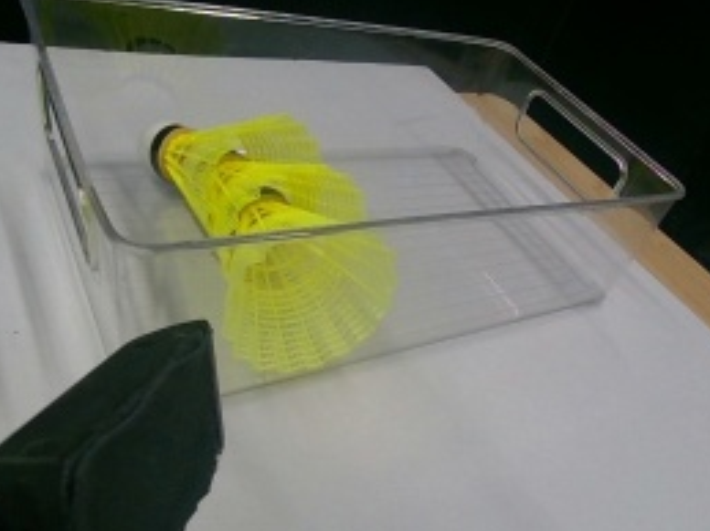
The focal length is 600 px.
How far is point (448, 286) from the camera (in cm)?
23.8
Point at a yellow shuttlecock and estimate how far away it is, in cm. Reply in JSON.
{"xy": [311, 280], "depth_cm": 19.1}
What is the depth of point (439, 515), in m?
0.210
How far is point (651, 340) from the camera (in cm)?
32.6
